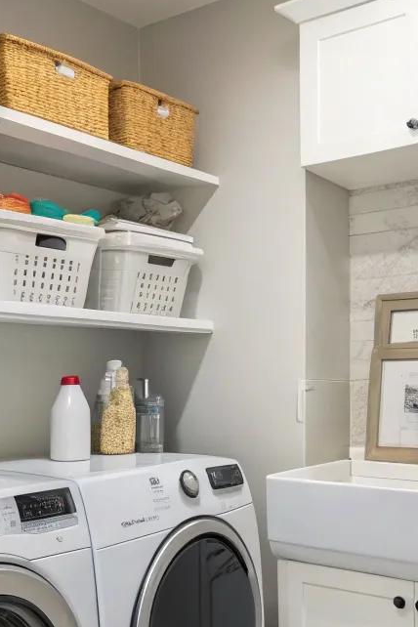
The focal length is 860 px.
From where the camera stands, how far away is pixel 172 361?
309cm

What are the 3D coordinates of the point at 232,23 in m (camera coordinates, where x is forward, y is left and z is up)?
(3.05, -0.07, 0.97)

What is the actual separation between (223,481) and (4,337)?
816mm

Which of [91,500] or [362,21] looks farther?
[362,21]

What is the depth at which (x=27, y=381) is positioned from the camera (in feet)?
8.80

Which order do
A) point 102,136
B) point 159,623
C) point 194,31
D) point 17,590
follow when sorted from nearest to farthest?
point 17,590 < point 159,623 < point 102,136 < point 194,31

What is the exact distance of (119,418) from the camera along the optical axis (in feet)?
8.53

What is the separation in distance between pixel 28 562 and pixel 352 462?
4.42ft

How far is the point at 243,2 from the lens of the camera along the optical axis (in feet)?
9.95

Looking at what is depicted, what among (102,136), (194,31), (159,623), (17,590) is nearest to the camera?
(17,590)

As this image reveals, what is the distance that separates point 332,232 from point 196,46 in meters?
0.85

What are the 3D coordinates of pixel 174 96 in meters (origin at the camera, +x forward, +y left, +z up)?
(3.20, 0.13, 0.77)

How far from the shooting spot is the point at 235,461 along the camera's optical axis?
2.62 metres

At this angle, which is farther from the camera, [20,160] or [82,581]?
[20,160]

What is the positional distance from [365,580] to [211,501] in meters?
0.49

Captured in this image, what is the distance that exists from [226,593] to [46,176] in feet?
4.75

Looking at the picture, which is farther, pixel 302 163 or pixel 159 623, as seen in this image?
pixel 302 163

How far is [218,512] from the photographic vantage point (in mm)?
2308

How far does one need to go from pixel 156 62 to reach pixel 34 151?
886 mm

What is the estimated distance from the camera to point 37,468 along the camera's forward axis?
223cm

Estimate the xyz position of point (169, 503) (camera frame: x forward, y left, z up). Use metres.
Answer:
(2.15, 0.10, -0.49)

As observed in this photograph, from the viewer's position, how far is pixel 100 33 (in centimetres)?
315

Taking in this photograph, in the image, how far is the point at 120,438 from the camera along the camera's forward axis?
8.51 ft
